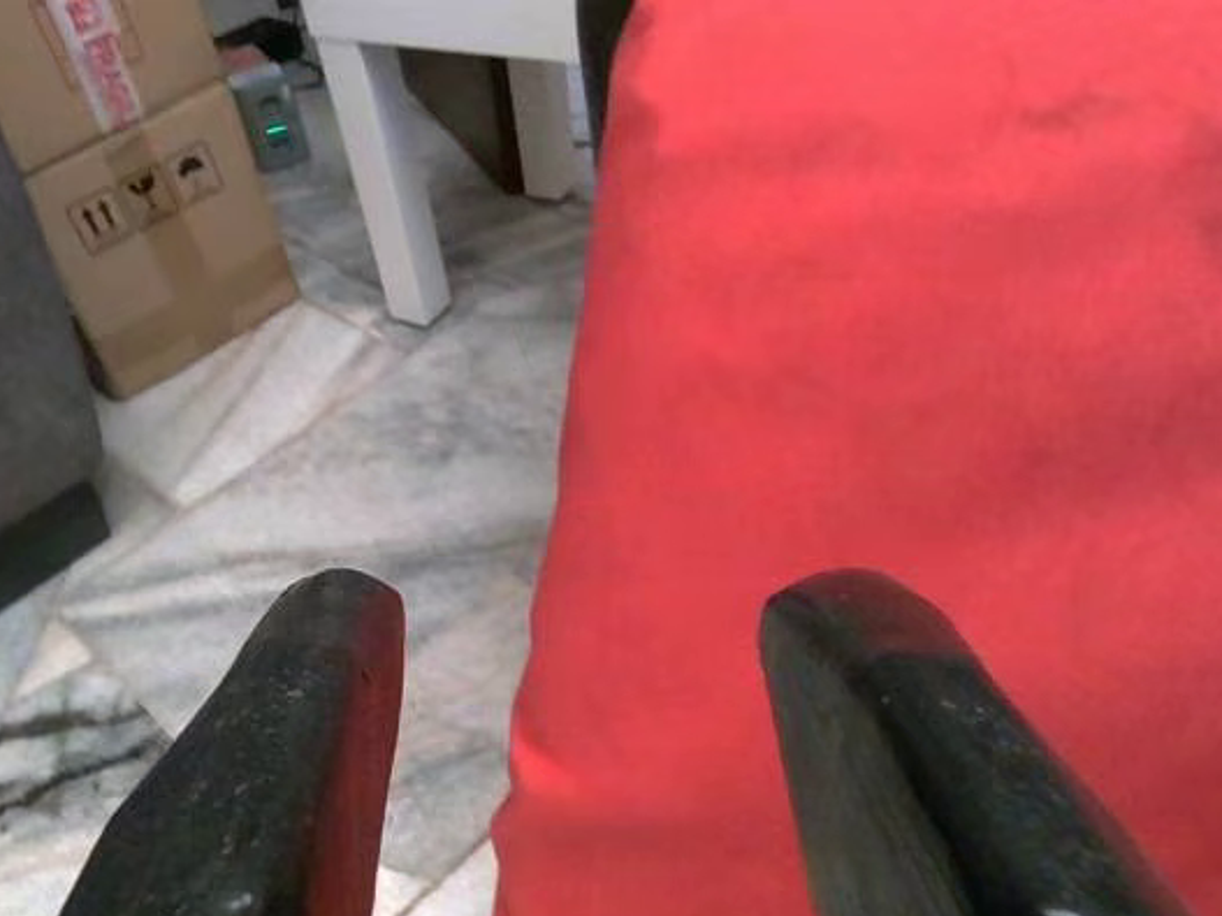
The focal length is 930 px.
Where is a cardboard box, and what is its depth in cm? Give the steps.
Pixel: (156, 219)
Opposite edges: (125, 132), (207, 351)
Apparent size = √((207 − 125)² + (351 − 132)²) = 234 px
Physical size ≈ 21.7 cm
Distance = focal length × physical size ÷ apparent size = 930 × 21.7 ÷ 234 = 86.2 cm
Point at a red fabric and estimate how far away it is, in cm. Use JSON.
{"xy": [919, 311], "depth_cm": 22.0}
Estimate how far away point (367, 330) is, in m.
0.965
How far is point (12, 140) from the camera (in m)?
0.765
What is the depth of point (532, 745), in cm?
32.8
